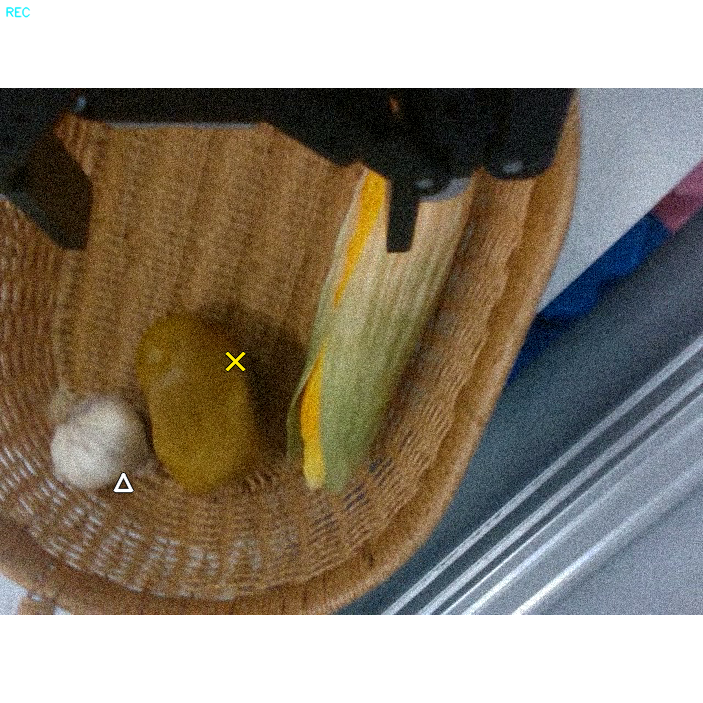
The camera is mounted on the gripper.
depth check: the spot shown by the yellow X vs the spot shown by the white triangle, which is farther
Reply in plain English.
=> Given the spot shown by the yellow X and the spot shown by the white triangle, the farther one from the lens is the spot shown by the white triangle.
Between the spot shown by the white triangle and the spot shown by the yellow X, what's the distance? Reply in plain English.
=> The spot shown by the white triangle and the spot shown by the yellow X are 0.116 m apart.
